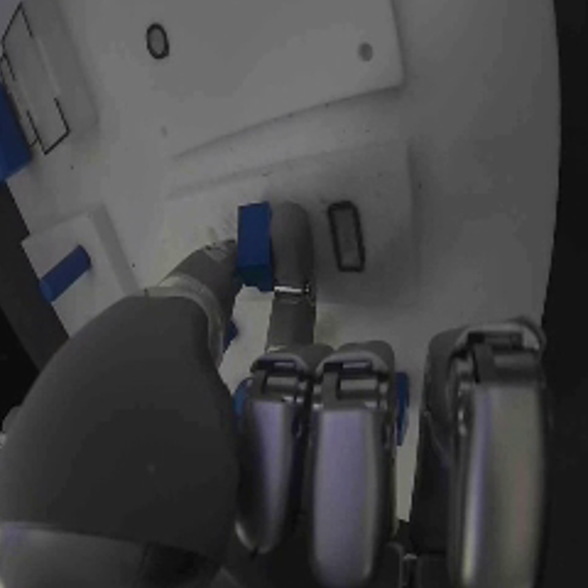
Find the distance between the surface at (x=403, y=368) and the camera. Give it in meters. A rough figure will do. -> 0.15m.
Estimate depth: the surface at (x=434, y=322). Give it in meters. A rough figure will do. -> 0.13m.
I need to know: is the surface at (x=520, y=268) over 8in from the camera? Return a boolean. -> False
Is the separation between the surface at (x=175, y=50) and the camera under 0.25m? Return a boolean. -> True
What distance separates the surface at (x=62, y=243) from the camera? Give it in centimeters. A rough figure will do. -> 20cm.
